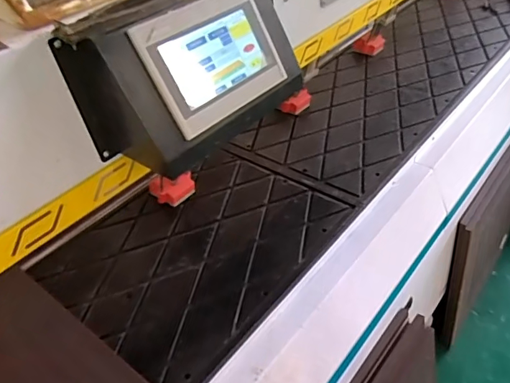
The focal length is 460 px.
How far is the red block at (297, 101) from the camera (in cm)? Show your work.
Opposite edges: (282, 112), (309, 92)
Real span ≈ 8.9 cm
Apparent span = √((309 - 282)² + (112 - 92)²) = 34 px
Depth = focal length · real span / apparent span = 460 · 8.9 / 34 = 120.4 cm
